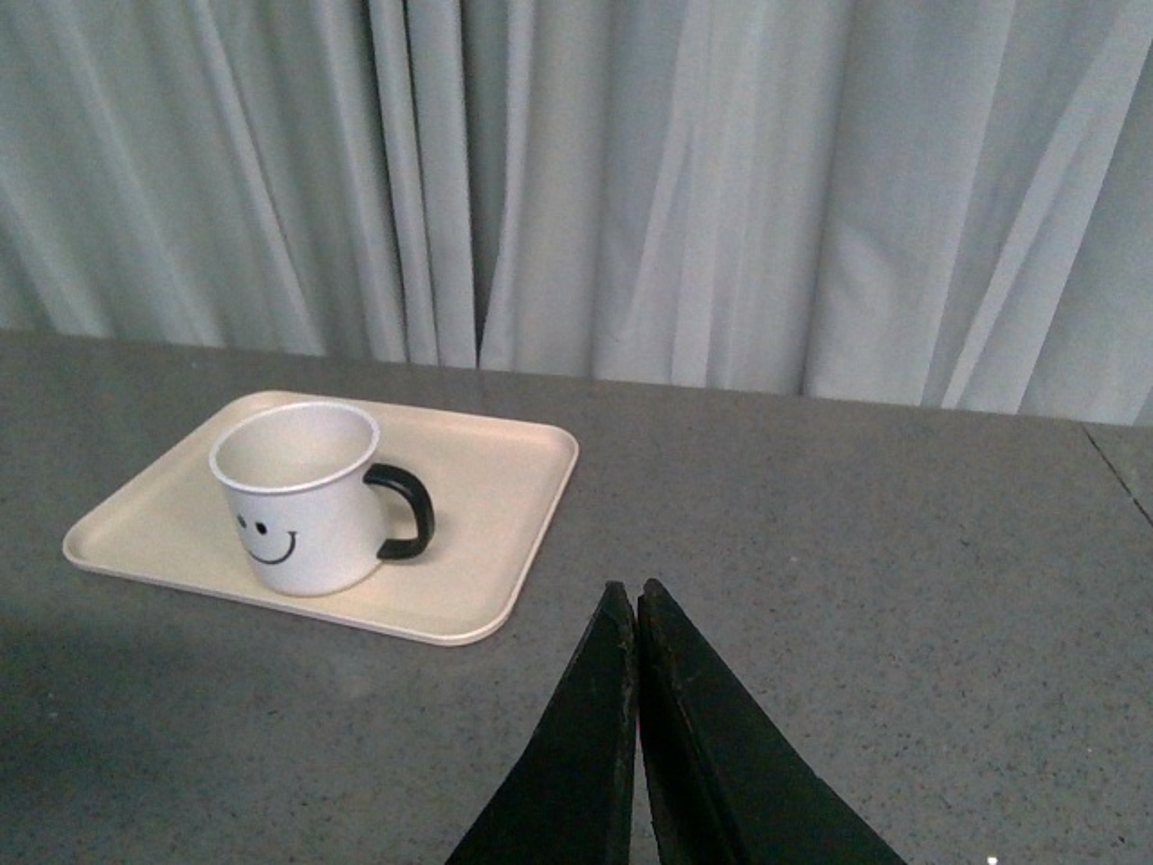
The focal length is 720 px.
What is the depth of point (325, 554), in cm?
40.3
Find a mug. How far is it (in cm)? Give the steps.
Position in the image: (294, 467)
Edge pixels: (282, 405), (362, 577)
Apparent span = sqrt((362 - 282)^2 + (577 - 405)^2) = 190 px
Real span ≈ 11.6 cm
Distance = focal length * real span / apparent span = 720 * 11.6 / 190 = 44.0 cm
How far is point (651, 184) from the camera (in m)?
0.535
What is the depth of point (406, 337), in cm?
69.0
